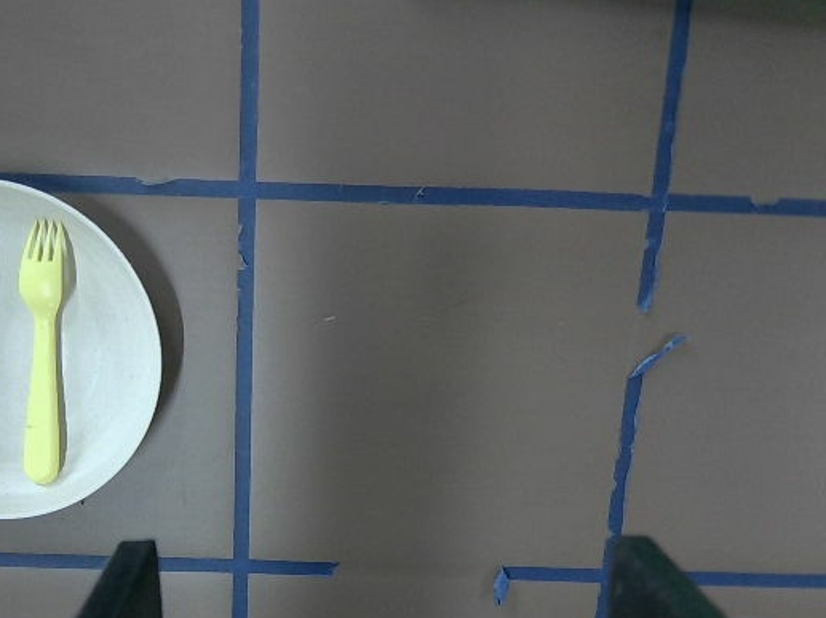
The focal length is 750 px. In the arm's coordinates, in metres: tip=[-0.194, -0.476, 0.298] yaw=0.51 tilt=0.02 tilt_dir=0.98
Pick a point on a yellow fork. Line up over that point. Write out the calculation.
Yellow fork: at (45, 372)
Spot straight below the gripper: (348, 345)
Error right in the image: about -0.178 m
Error up in the image: about -0.011 m
Image right, in the arm's axes = (cos(yaw), sin(yaw)) = (cos(0.51), sin(0.51)) = (0.873, 0.488)
Image up, in the arm's axes = (-sin(yaw), cos(yaw)) = (-0.488, 0.873)
Move = error right * image right + error up * image up = -0.178 * (0.873, 0.488) + (-0.011) * (-0.488, 0.873) = (-0.150, -0.096) m
New position = tip + move = (-0.194, -0.476) + (-0.150, -0.096) = (-0.344, -0.572) m
Length of the move = sqrt((-0.150)^2 + (-0.096)^2) = 0.178 m
Lined up to begin with (within 0.02 m)? 0.178 >= 0.02, so no
